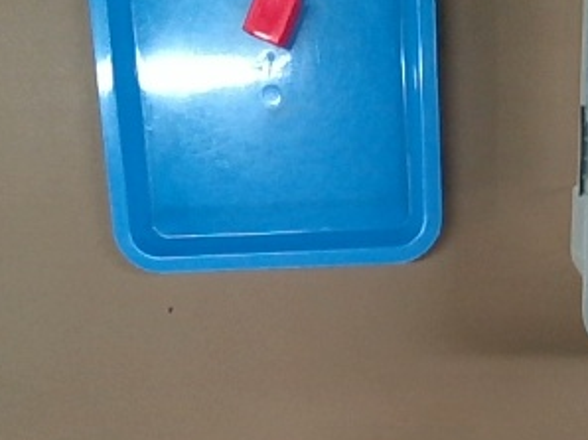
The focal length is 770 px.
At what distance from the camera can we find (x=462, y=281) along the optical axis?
63.0 centimetres

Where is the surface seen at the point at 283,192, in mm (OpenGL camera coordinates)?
(-8, 22, -641)

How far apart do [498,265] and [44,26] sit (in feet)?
1.371

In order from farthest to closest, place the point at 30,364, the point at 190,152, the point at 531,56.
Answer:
the point at 30,364, the point at 190,152, the point at 531,56

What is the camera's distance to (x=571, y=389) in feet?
2.065

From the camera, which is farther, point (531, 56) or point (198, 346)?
point (198, 346)

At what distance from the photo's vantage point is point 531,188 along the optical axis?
614 mm

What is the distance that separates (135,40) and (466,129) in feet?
0.906

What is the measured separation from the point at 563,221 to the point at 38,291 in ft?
1.476

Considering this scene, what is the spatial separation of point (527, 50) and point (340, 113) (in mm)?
157

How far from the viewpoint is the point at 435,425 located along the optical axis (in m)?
0.649

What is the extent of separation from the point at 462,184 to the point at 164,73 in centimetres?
25.8

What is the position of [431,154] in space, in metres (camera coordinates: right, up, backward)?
(0.108, 0.050, -0.594)

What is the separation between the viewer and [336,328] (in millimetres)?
650

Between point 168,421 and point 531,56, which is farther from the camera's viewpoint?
point 168,421

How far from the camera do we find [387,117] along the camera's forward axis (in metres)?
0.622

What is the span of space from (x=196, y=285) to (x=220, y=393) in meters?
0.098

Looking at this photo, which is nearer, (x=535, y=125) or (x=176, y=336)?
(x=535, y=125)

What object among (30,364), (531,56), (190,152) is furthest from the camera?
(30,364)

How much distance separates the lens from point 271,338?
658 millimetres

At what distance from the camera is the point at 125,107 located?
63.4cm

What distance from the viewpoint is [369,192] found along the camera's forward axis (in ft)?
2.070

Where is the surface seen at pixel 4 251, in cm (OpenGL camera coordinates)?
(-24.5, -2.8, -67.9)
